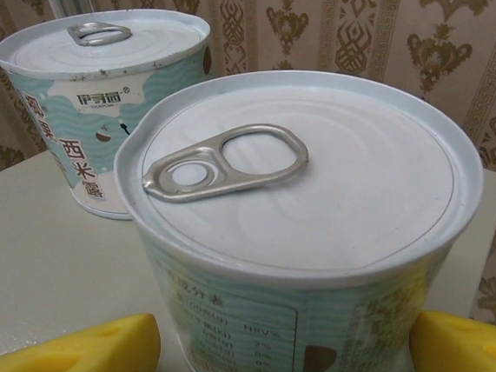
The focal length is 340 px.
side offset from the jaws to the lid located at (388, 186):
Right 20 millimetres
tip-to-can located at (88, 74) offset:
Left 59 millimetres, then up 63 millimetres, then forward 38 millimetres
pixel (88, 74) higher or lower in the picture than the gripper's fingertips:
Higher
